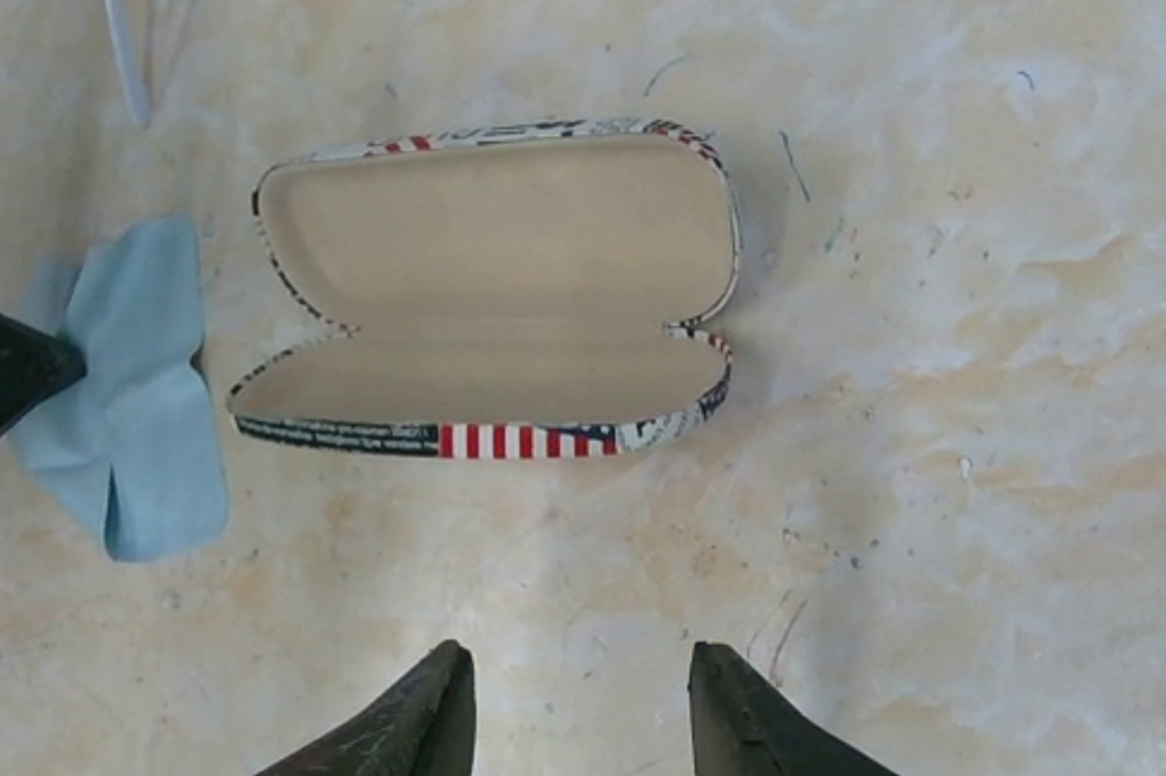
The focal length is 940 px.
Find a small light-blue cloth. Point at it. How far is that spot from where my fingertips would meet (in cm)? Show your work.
Where the fingertips would meet: pixel (586, 660), depth ≈ 14.9 cm
Small light-blue cloth: pixel (123, 451), depth ≈ 37.0 cm
Ahead = object depth − fingertip depth = 37.0 − 14.9 = 22.1 cm
Right of the fingertips ≈ -18.9 cm
Down from the fingertips ≈ -5.2 cm
Total distance = √(ahead² + right² + down²) = √(22.1² + (-18.9)² + (-5.2)²) = 29.5 cm
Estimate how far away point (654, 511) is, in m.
0.29
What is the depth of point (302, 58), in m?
0.35
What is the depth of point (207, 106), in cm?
36.7
